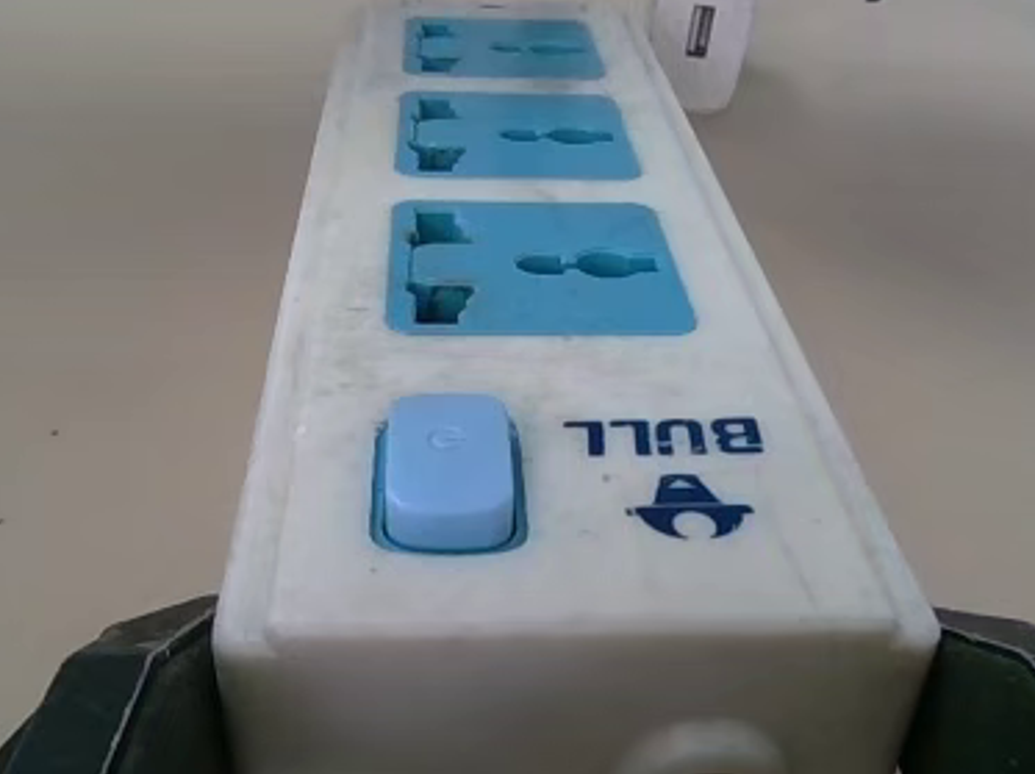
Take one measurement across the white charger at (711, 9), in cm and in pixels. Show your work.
True span ≈ 2.0 cm
Edges: (652, 0), (754, 16)
Span in the image = √((754 - 652)² + (16 - 0)²) = 103 px
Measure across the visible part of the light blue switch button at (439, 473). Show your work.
True span ≈ 1.0 cm
Edges: (381, 473), (514, 473)
Span in the image = 514 - 381 = 133 px
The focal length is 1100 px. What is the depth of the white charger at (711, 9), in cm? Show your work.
Depth = focal length · true span / span in the image = 1100 · 2.0 / 103 = 21.4 cm
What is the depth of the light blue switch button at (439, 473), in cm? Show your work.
Depth = focal length · true span / span in the image = 1100 · 1.0 / 133 = 8.3 cm
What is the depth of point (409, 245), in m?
0.122
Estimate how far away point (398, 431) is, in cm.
9.0
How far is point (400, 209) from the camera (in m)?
0.129
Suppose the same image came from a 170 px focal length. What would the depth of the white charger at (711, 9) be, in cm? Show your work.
Depth = focal length · true span / span in the image = 170 · 2.0 / 103 = 3.3 cm
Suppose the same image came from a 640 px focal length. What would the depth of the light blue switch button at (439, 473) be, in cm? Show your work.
Depth = focal length · true span / span in the image = 640 · 1.0 / 133 = 4.8 cm
